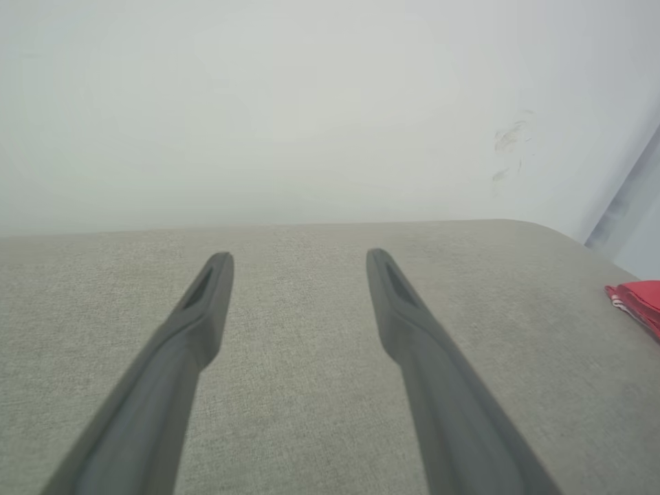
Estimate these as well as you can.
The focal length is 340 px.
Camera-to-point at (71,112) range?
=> Approximately 0.428 m.
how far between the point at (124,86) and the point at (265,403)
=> They're about 0.453 m apart.
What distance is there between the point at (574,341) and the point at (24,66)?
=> My estimate is 0.697 m.
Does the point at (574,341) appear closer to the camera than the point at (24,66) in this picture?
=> Yes
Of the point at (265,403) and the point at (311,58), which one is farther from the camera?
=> The point at (311,58) lies farther out.
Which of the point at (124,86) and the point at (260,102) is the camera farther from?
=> I'd go with the point at (260,102).
